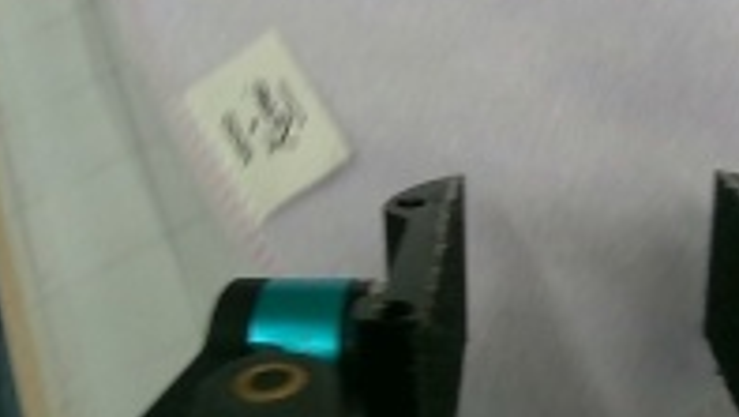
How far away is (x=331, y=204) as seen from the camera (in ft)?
0.444

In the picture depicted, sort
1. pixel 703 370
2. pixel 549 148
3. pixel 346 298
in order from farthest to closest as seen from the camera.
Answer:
pixel 549 148
pixel 703 370
pixel 346 298

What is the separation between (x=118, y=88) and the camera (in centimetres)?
16.0

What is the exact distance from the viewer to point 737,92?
123 mm

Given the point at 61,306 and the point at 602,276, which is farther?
the point at 61,306

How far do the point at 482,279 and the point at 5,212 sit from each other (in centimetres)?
8.6

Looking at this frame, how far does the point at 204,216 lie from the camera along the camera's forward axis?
14.1 cm

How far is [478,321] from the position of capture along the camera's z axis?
0.119 metres

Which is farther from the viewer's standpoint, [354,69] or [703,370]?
[354,69]

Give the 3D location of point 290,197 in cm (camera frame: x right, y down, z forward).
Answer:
(-1.2, -0.2, 13.8)

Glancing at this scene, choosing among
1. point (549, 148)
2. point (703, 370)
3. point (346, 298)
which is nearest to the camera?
point (346, 298)

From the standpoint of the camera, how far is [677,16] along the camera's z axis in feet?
0.434

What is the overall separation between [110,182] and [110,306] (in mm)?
23

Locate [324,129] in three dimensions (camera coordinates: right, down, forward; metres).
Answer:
(-0.007, -0.013, 0.142)

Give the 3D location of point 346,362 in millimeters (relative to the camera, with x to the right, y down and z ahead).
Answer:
(-2, 14, 78)

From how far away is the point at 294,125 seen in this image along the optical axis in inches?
5.68

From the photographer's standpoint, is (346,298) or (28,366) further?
(28,366)

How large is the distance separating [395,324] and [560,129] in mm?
68

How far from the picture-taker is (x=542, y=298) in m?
0.117

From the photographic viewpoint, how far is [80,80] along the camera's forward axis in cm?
16.3

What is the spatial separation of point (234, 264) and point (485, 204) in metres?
0.041
